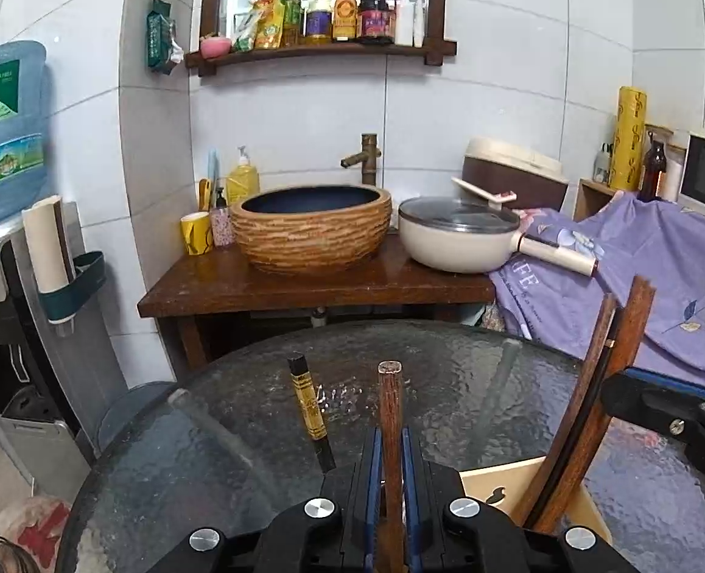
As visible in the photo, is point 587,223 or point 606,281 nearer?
point 606,281

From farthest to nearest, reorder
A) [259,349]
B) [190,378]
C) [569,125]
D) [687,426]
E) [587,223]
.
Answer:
[569,125]
[587,223]
[259,349]
[190,378]
[687,426]

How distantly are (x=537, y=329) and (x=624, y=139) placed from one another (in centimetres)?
74.7

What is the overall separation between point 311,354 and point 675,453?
1.790ft

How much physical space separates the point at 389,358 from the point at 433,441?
16.9 cm

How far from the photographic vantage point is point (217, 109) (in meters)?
1.002

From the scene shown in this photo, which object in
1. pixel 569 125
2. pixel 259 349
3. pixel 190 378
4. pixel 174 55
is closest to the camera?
pixel 190 378

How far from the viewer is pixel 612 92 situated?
963mm

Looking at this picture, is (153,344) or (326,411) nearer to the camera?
(326,411)

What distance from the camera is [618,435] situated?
0.358 meters

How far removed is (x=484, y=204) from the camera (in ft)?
2.763

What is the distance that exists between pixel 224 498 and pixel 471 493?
0.873ft

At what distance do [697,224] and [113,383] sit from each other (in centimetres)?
157.1

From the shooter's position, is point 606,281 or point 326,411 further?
point 606,281

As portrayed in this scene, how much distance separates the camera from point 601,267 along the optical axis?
0.680m

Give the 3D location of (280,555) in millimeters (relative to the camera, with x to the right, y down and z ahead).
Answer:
(-16, 51, 58)

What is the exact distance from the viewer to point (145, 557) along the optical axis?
24.8cm

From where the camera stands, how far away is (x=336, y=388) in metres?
0.480

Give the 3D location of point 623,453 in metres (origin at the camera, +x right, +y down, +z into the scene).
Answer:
(0.326, 0.194, 0.330)

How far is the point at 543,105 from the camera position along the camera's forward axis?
1.009 meters

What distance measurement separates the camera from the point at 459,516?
2.65 inches

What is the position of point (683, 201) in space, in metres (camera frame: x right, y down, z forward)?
(0.894, -0.283, 0.713)

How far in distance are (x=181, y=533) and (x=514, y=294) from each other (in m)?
0.742
